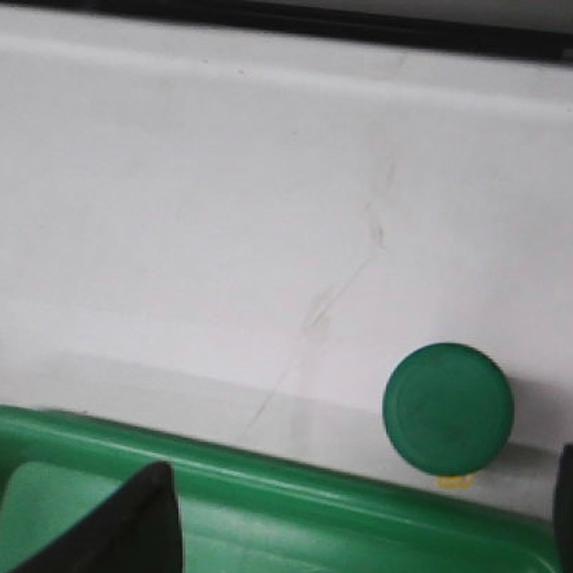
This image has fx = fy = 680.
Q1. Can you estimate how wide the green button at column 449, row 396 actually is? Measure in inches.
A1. 1.5 inches or so.

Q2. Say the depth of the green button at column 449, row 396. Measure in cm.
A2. 20.1 centimeters.

